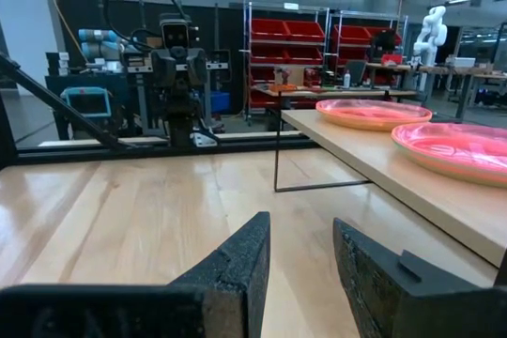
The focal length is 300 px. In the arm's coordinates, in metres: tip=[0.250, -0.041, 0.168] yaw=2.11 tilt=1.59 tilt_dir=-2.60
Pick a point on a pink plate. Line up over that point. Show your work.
Pink plate: pixel (493, 156)
Spot straight below the gripper: below the image
Gap right in the image ≈ 0.198 m
Gap up in the image ≈ 0.169 m
Image right, in the arm's axes = (cos(yaw), sin(yaw)) = (cos(2.11), sin(2.11)) = (-0.513, 0.858)
Image up, in the arm's axes = (-sin(yaw), cos(yaw)) = (-0.858, -0.513)
Move = gap right × image right + gap up × image up = 0.198 × (-0.513, 0.858) + 0.169 × (-0.858, -0.513) = (-0.247, 0.083) m
Target = tip + move = (0.250, -0.041) + (-0.247, 0.083) = (0.003, 0.042) m
Length of the move = √((-0.247)² + 0.083²) = 0.261 m
Lined up before moving (within 0.02 m)? 0.261 ≥ 0.02, so no
